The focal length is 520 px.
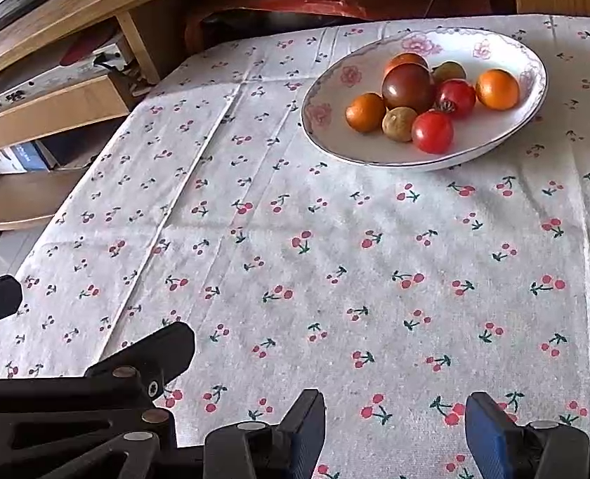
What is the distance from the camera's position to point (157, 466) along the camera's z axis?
0.083 m

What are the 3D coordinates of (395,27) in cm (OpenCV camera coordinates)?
(9.1, -20.9, 47.5)

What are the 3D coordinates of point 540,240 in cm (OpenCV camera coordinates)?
(14.0, -0.1, 27.6)

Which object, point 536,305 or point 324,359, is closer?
point 536,305

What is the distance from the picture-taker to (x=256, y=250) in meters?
0.352

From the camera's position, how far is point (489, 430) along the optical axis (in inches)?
3.86

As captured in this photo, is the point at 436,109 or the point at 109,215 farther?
the point at 109,215

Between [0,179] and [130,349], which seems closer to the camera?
[130,349]

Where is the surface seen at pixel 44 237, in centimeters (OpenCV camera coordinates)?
(-23.8, -0.6, 45.2)

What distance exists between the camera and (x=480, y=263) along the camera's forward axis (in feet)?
0.930

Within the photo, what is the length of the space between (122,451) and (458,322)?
216mm

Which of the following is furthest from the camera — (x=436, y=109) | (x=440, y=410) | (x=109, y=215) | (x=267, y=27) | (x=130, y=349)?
(x=267, y=27)

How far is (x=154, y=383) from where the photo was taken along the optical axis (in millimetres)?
157

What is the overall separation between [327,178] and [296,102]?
0.115 meters

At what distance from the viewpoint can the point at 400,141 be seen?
0.365 meters

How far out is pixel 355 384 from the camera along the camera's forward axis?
0.855 feet

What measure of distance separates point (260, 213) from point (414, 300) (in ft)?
0.461

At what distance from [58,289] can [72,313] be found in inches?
1.48

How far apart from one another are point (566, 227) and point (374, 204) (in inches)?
4.99

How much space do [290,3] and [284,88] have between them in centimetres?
12.5

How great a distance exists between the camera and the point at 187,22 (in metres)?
0.581

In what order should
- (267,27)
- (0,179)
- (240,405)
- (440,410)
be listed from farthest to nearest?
(0,179)
(267,27)
(240,405)
(440,410)

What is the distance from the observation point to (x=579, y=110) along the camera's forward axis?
33.6 centimetres
